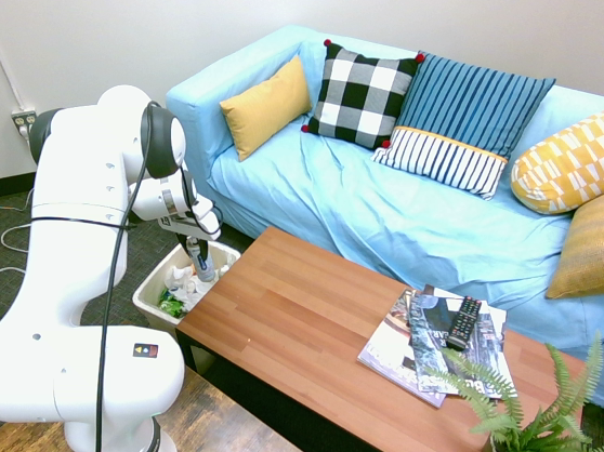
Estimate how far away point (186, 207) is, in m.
1.017
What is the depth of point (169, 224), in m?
1.209
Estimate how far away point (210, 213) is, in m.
1.130
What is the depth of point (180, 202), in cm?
99.9
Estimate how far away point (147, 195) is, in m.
0.980
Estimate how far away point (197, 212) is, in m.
1.094
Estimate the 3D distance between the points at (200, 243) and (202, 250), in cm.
3.0
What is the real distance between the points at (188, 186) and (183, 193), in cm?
2.0
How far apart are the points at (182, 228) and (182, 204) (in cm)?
19.2
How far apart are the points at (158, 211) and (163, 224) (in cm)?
22.8
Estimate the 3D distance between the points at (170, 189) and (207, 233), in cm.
19.0
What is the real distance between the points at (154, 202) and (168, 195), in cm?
3.6
